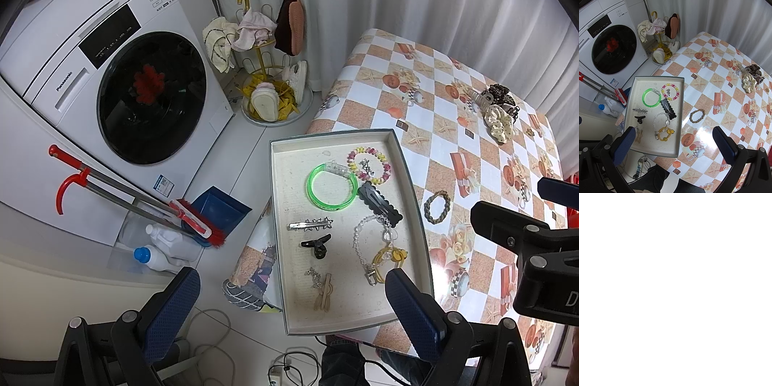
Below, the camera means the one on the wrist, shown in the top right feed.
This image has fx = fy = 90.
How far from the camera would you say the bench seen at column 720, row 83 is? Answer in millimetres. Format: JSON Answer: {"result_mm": 370}
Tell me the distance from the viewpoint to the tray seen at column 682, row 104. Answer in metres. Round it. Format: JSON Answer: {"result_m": 0.32}
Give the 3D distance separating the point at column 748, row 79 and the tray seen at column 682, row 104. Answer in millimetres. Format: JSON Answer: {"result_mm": 356}
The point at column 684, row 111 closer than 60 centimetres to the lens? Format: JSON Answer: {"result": true}
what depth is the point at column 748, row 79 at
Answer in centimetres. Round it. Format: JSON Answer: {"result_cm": 34}
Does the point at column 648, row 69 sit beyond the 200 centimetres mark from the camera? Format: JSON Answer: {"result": false}
